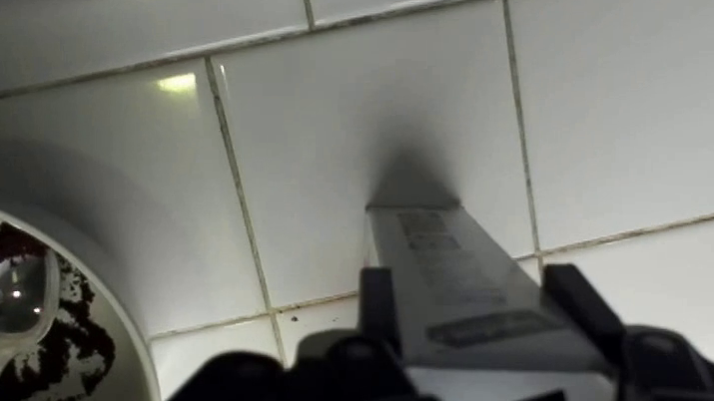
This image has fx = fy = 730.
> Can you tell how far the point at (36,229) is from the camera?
0.213 m
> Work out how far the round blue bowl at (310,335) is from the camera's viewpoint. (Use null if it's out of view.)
null
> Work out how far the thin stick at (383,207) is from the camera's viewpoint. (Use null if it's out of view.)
null
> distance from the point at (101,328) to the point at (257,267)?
0.064 m
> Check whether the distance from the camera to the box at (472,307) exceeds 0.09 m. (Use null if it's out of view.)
Yes
